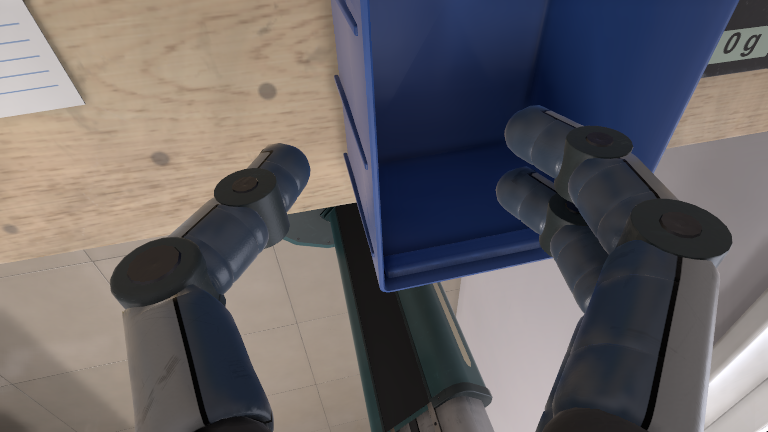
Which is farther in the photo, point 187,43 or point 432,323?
point 432,323

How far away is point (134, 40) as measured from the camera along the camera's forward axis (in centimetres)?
22.8

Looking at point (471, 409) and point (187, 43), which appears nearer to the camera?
point (187, 43)

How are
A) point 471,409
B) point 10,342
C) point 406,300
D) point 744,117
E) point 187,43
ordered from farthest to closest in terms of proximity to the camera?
point 10,342, point 406,300, point 471,409, point 744,117, point 187,43

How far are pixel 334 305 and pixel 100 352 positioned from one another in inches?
39.40

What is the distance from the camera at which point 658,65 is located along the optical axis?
7.64 inches

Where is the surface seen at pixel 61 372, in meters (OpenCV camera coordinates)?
(-1.390, 0.674, 1.739)

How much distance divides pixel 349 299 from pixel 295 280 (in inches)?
32.72

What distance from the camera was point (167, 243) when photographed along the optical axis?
0.277ft

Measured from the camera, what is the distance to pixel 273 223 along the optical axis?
102 millimetres

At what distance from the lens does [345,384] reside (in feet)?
7.765

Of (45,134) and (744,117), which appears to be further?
(744,117)

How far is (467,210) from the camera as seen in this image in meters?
0.270

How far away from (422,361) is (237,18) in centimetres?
61.5

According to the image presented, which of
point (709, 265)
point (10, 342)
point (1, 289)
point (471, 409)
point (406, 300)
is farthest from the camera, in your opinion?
point (10, 342)

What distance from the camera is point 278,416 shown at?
2.432 metres

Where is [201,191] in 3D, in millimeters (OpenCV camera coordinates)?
(-136, -18, 300)

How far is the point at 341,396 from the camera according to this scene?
2.450 m

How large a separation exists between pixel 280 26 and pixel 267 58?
21mm

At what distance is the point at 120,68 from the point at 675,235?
0.278m

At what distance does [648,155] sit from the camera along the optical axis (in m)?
0.210

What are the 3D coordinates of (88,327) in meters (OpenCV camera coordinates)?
(-1.175, 0.443, 1.605)

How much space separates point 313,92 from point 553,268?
1.024 metres
